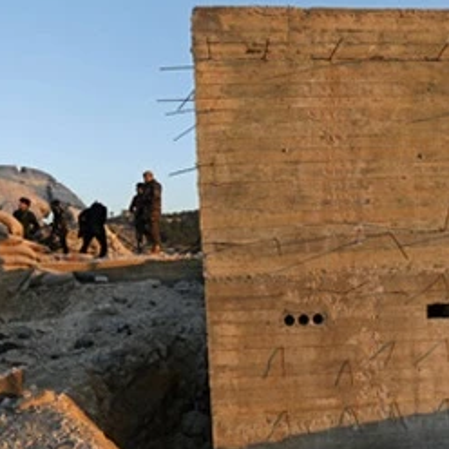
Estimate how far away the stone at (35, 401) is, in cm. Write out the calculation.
Endpoints: (18, 409), (56, 393)
True size ~ 33.9 cm
Apparent size = sqrt((56 - 18)**2 + (409 - 393)**2) = 41 px
Focal length ~ 680 px
Distance = focal length * true size / apparent size = 680 * 33.9 / 41 = 562.2 cm
